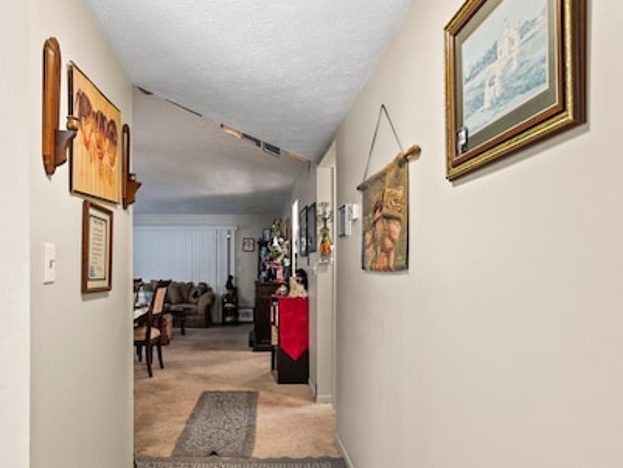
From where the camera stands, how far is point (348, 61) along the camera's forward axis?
230cm

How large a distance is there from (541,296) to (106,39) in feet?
6.30

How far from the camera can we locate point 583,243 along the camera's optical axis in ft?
2.99

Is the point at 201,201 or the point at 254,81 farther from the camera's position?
the point at 201,201

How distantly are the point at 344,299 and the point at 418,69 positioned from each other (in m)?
1.69

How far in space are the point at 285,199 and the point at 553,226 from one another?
729 centimetres

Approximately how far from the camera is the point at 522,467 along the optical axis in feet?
3.53

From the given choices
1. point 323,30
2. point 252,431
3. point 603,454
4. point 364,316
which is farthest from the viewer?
point 252,431

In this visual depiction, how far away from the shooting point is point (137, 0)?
1788mm

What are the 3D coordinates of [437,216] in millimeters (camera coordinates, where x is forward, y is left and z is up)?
(1583, -381, 48)

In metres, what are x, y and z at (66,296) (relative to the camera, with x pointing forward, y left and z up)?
(1.59, 0.84, -0.21)

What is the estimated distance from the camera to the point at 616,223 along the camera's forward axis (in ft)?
2.74

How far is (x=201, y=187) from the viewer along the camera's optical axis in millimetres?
7070

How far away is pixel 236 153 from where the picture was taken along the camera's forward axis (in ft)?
16.8

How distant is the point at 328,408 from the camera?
4115 millimetres

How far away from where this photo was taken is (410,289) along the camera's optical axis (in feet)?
5.91

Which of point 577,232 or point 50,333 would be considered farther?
point 50,333

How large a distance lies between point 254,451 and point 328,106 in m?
2.20

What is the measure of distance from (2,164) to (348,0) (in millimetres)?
1271

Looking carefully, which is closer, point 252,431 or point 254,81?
point 254,81

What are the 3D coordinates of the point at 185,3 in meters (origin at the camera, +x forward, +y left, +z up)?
(1.82, 0.46, 0.83)

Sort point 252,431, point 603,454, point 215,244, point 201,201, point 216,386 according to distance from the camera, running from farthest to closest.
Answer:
1. point 215,244
2. point 201,201
3. point 216,386
4. point 252,431
5. point 603,454

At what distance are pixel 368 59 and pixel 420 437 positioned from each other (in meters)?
1.58
